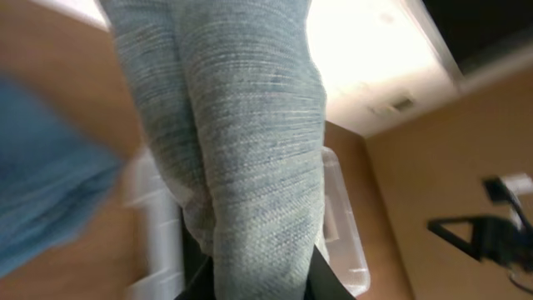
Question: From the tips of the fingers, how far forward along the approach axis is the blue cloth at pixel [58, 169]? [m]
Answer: 0.215

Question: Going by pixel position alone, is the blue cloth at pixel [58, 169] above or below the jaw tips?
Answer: Above

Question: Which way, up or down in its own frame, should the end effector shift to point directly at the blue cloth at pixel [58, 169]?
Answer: down

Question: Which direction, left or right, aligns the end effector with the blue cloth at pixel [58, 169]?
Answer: left

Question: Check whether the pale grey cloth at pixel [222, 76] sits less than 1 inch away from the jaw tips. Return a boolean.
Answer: False

